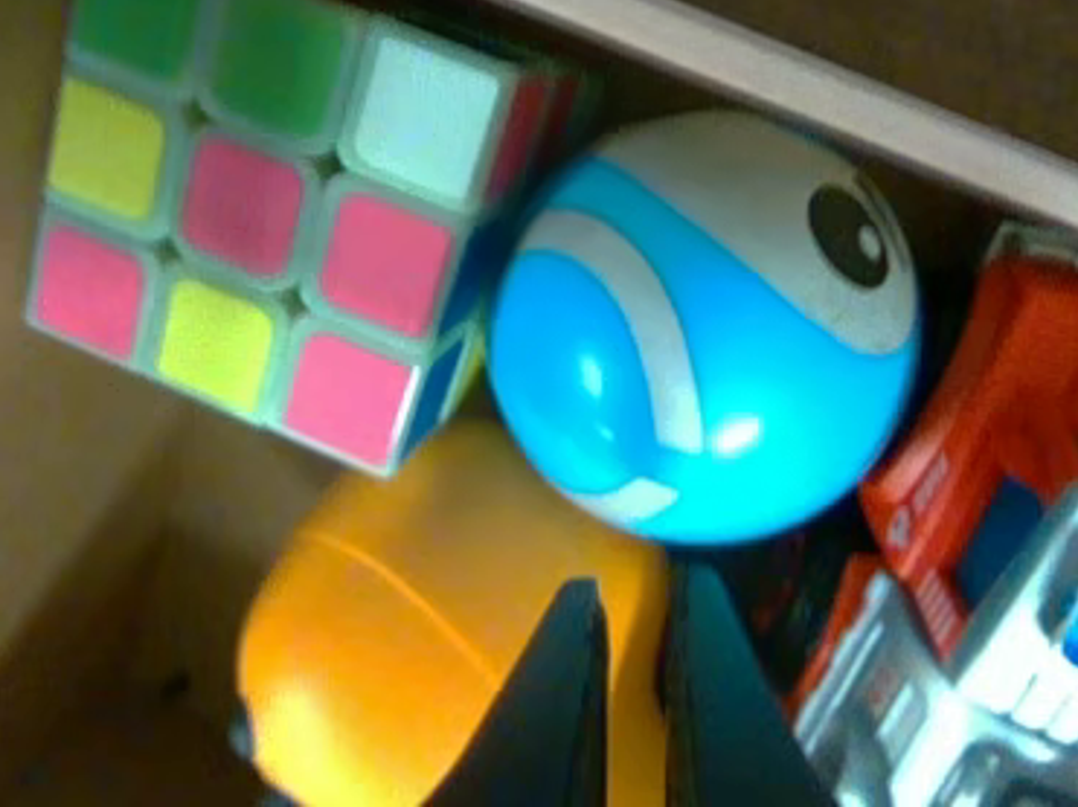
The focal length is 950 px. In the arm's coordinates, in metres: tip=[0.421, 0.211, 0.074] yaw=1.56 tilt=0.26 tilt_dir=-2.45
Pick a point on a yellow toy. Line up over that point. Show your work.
Yellow toy: at (434, 555)
Where the gripper would land: (633, 546)
Offset right in the picture ≈ -0.027 m
Offset up in the picture ≈ -0.008 m
Picture right, in the arm's axes = (cos(yaw), sin(yaw)) = (cos(1.56), sin(1.56)) = (0.011, 1.000)
Picture up, in the arm's axes = (-sin(yaw), cos(yaw)) = (-1.000, 0.011)
Move = offset right * picture right + offset up * picture up = -0.027 * (0.011, 1.000) + (-0.008) * (-1.000, 0.011) = (0.008, -0.027) m
Target = tip + move = (0.421, 0.211) + (0.008, -0.027) = (0.429, 0.184) m
Length of the move = sqrt(0.008^2 + (-0.027)^2) = 0.028 m
Lined up already (within 0.02 m)? 0.028 >= 0.02, so no
